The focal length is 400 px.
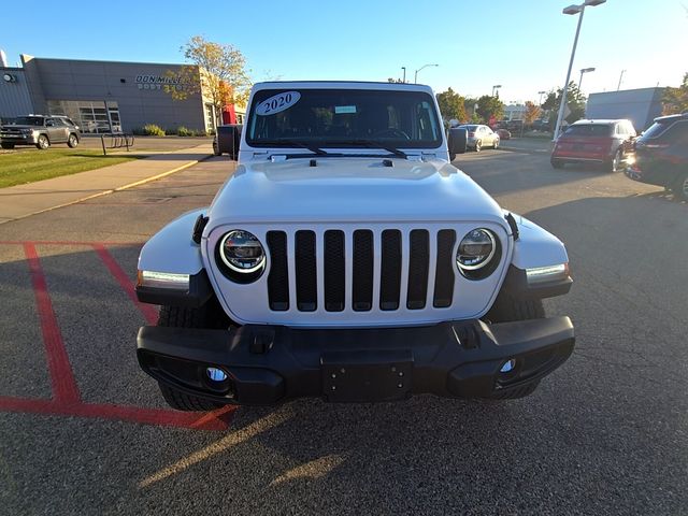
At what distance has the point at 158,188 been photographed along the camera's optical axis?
10797 millimetres

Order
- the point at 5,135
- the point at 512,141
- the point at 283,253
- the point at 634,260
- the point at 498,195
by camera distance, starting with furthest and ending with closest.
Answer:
the point at 512,141
the point at 5,135
the point at 498,195
the point at 634,260
the point at 283,253

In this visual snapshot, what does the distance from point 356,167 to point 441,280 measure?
1012 millimetres

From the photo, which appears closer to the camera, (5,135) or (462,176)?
(462,176)

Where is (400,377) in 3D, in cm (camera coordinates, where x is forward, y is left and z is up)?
(177, -25, -52)

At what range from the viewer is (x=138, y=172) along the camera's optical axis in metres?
13.2

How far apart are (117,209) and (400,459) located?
7.98m

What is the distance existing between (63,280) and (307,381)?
3.95 m

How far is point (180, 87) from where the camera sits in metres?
43.6

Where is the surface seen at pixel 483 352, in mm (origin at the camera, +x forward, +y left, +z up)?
(1795, -618, -417)

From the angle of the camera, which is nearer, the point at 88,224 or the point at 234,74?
the point at 88,224

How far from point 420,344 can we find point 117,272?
409 centimetres

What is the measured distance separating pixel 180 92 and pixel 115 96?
22.8 feet

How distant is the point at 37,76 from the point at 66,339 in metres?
52.6

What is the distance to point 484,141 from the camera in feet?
85.6

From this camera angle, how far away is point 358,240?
1.81 meters

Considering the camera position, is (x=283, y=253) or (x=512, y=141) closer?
(x=283, y=253)

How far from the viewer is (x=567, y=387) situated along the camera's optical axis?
2713 millimetres

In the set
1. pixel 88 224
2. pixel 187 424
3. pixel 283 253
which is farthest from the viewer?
pixel 88 224

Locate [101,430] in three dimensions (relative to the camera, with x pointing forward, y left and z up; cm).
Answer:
(229, 137, -98)

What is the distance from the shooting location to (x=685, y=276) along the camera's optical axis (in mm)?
4738

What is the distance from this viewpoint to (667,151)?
8.81 m

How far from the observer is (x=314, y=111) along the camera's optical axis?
3.36m
